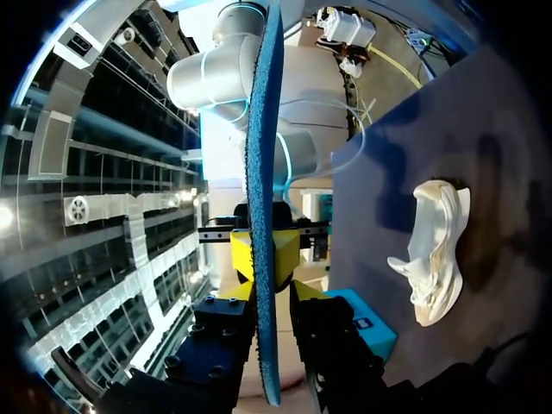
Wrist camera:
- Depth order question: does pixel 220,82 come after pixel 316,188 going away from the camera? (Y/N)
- N
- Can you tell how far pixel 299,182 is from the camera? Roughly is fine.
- 2.2 m
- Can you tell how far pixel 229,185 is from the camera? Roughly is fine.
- 2.3 m
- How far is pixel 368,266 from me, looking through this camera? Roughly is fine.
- 0.6 m
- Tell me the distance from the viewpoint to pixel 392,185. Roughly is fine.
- 0.4 m
